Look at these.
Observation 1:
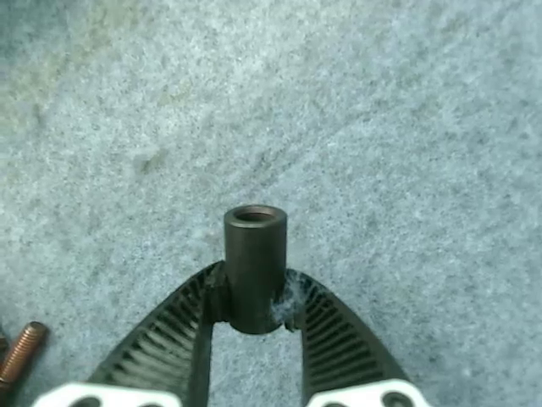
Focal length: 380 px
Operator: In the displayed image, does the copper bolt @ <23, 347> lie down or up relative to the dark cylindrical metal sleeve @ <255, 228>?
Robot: down
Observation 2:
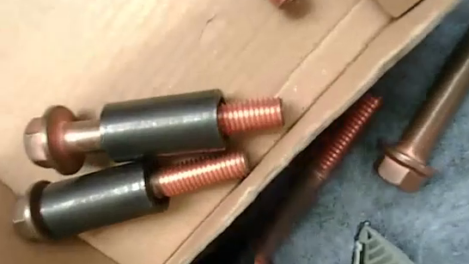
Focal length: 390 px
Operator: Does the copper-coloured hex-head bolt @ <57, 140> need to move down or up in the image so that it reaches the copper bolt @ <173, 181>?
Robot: down
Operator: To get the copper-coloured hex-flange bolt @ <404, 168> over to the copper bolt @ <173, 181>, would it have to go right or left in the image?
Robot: left
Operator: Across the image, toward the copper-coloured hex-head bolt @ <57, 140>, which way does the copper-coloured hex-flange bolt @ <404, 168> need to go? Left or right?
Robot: left
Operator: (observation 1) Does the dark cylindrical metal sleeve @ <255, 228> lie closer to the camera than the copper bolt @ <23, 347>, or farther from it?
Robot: closer
